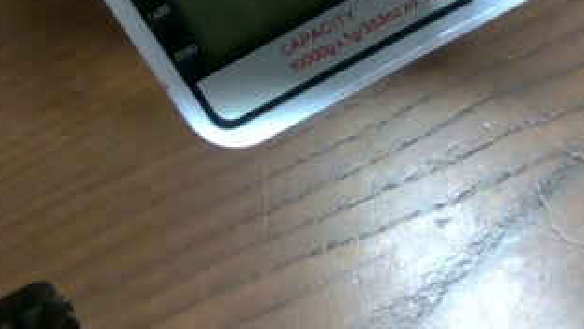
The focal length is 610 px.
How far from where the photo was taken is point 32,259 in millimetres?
181

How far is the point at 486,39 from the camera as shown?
0.152 m

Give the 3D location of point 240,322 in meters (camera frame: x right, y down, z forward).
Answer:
(-0.014, 0.046, 0.183)

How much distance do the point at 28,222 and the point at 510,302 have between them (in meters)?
0.139

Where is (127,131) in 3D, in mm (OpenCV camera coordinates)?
(-43, -9, 168)

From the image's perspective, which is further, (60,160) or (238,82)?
(60,160)

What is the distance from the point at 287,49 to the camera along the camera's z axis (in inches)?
5.52

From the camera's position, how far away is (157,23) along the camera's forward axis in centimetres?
13.8

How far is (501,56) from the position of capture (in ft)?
0.503

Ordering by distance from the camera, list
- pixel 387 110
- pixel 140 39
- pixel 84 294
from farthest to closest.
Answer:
1. pixel 84 294
2. pixel 387 110
3. pixel 140 39

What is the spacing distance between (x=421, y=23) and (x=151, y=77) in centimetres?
7.2

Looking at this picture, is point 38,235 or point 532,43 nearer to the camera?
point 532,43

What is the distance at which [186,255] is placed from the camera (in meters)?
0.178

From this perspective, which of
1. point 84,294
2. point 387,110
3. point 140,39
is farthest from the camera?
point 84,294

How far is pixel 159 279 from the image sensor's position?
0.593ft

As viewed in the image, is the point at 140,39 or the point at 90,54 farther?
the point at 90,54

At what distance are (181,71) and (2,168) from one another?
0.212ft

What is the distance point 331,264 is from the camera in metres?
0.175

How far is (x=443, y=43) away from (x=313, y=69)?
31 mm

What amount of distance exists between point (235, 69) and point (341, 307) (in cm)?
7.9

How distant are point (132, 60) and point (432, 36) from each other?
78 mm

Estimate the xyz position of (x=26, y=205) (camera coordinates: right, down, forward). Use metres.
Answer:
(-0.072, 0.011, 0.177)

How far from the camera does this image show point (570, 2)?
0.484 feet
